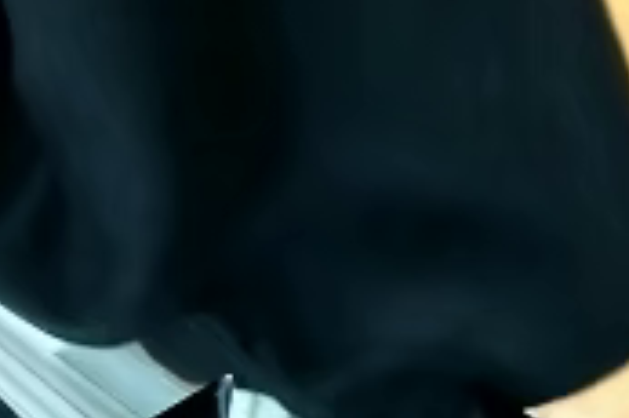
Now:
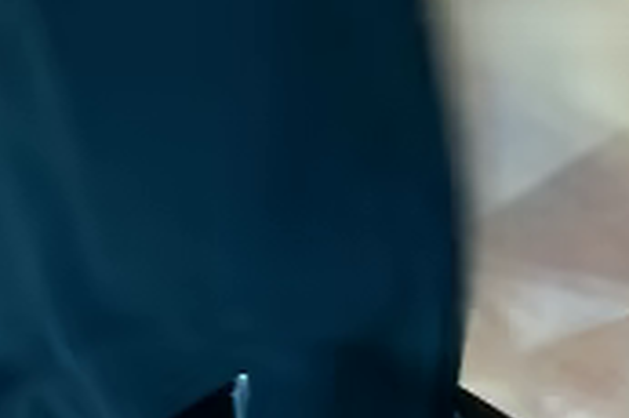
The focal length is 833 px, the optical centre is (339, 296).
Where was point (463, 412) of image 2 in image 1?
on the gripper
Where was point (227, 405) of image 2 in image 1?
on the gripper
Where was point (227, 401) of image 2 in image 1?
on the gripper
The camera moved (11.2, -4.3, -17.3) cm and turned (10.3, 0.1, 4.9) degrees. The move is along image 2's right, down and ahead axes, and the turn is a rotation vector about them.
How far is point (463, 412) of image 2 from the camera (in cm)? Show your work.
Match in image 1: it moves with the camera, so can't triangulate
Depth by eye ≈ 18.1 cm
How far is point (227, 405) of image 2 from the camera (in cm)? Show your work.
Match in image 1: it moves with the camera, so can't triangulate
Depth by eye ≈ 18.2 cm
